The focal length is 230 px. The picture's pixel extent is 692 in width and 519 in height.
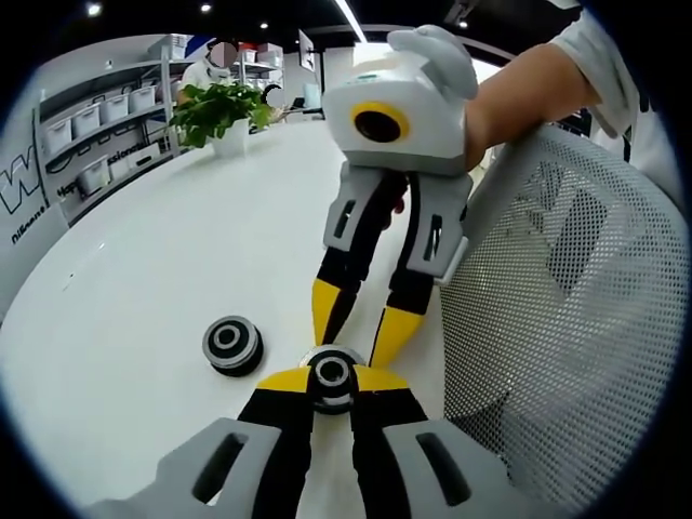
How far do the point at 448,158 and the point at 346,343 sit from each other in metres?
0.14

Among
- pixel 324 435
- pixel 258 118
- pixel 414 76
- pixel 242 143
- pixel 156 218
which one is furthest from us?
pixel 242 143

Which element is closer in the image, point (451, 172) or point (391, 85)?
point (391, 85)

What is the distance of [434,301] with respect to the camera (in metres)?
0.19

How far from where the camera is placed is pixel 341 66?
151.41 inches

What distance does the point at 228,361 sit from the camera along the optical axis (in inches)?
4.92

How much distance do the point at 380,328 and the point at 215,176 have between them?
55.7cm

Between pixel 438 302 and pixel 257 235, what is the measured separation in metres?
0.22

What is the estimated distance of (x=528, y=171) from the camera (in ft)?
0.50

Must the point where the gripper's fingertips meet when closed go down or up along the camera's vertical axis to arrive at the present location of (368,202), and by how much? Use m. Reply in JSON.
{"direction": "up", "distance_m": 0.098}

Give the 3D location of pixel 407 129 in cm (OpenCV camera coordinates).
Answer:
(3.0, -6.2, 9.0)

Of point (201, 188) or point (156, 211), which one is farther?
point (201, 188)

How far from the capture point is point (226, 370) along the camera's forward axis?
0.13m

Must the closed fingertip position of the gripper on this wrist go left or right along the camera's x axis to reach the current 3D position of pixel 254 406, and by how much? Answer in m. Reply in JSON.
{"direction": "left", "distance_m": 0.036}

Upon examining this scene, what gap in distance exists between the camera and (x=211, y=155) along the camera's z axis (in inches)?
29.58

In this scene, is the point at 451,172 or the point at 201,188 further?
the point at 201,188

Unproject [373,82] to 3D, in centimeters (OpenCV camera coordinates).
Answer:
(1.3, -7.6, 7.4)

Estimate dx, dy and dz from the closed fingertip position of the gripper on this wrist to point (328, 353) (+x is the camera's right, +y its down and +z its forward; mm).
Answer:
(-12, -4, 18)

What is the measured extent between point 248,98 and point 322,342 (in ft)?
2.49

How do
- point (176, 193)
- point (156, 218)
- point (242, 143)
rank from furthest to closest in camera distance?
point (242, 143) → point (176, 193) → point (156, 218)

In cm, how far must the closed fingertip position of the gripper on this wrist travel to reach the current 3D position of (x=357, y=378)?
2.2

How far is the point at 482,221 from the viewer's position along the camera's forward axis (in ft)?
0.68

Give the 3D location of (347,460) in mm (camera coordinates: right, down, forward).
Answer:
(3, 113, 95)

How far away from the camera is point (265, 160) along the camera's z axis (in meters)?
0.56

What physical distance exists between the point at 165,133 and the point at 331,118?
2.93 m

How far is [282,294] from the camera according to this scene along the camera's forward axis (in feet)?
0.64

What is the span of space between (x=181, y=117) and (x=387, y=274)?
778mm
